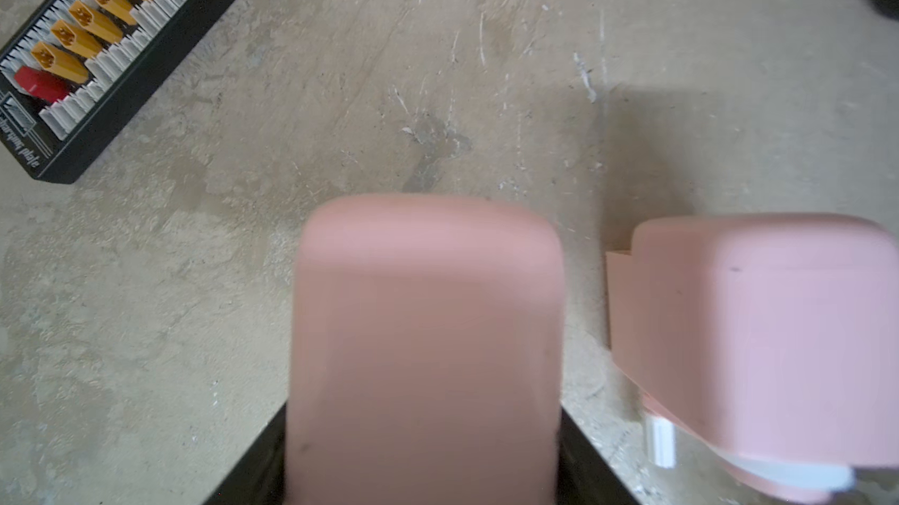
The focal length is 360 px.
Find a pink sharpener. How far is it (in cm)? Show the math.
Pixel: (759, 320)
Edge pixels: (754, 214), (768, 494)
Span in the image = √((768 - 754)² + (494 - 214)²) = 280 px
True span ≈ 7.7 cm
Distance from the camera = focal length · true span / span in the image = 360 · 7.7 / 280 = 9.9 cm
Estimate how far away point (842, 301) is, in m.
0.096
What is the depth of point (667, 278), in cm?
12.0
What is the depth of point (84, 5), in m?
0.183
